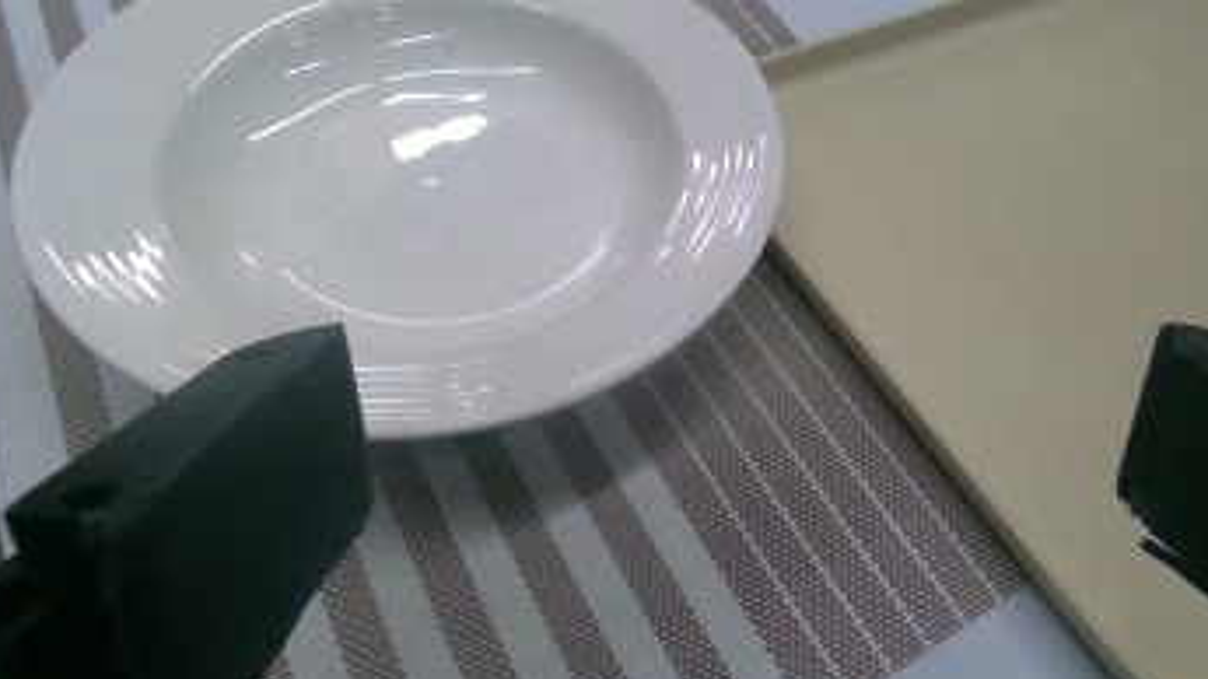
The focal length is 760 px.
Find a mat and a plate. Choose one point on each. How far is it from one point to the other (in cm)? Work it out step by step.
Mat: at (656, 593), depth ≈ 19.5 cm
Plate: at (390, 194), depth ≈ 24.7 cm
Offset in the image plane ≈ 14.8 cm
Depth offset = 24.7 - 19.5 = 5.2 cm
Distance = √(offset in the image plane² + depth offset²) = √(14.8² + 5.2²) = 15.7 cm
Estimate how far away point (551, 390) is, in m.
0.186
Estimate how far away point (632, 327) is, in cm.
20.0
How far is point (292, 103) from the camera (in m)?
0.254
